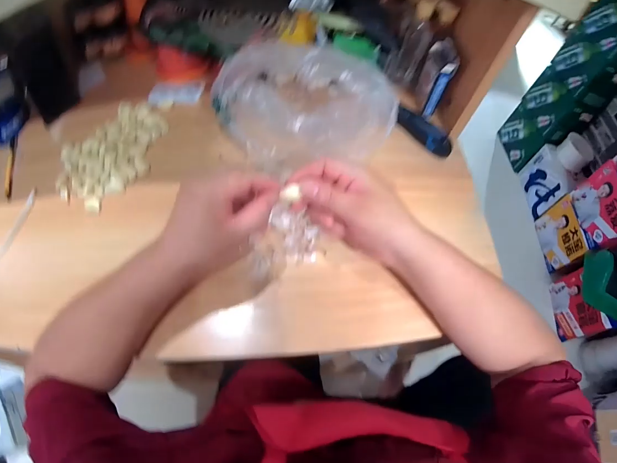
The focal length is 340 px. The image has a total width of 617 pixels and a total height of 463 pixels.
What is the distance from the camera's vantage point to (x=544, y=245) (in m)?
1.232

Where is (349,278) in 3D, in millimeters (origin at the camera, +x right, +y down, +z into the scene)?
(42, 50, 351)

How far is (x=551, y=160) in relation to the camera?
1182mm

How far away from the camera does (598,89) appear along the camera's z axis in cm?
92.7

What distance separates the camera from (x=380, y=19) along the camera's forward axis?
41.4 cm

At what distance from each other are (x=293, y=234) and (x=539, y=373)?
0.964 feet

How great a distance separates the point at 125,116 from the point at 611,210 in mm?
1416

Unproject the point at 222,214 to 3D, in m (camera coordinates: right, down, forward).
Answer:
(-0.068, -0.014, 0.261)

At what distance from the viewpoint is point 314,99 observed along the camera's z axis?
451mm

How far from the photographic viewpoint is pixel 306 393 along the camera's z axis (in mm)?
483

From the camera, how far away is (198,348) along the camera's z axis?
1.020ft

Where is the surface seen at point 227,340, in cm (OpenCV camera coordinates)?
(-8.2, 10.4, 31.4)

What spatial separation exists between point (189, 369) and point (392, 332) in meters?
0.808

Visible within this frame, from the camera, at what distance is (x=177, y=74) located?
0.449 meters

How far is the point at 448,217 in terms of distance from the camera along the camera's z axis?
0.394m
